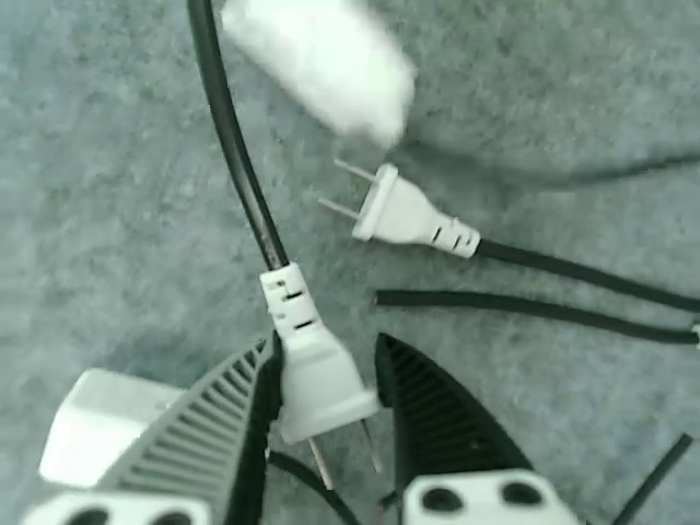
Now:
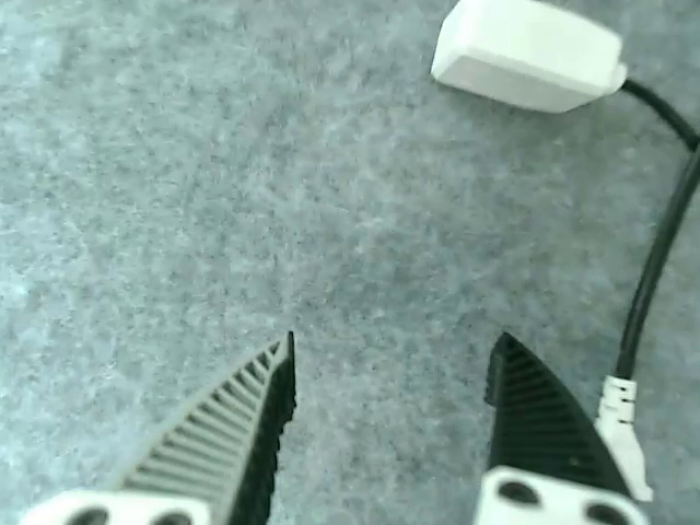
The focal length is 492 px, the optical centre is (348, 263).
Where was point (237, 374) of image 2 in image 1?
on the gripper
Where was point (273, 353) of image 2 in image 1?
on the gripper
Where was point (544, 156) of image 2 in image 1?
hidden
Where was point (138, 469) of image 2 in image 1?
on the gripper
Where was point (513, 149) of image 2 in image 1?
hidden
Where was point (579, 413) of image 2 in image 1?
on the gripper
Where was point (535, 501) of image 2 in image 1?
on the gripper
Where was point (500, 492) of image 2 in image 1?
on the gripper
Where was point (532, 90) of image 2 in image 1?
hidden
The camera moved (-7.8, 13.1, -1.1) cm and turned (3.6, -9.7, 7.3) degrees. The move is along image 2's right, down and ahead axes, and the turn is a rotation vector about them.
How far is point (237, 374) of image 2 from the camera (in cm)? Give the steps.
Match in image 1: it moves with the camera, so can't triangulate
Depth by eye ≈ 10.7 cm
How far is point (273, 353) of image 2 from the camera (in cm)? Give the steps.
Match in image 1: it moves with the camera, so can't triangulate
Depth by eye ≈ 11.6 cm
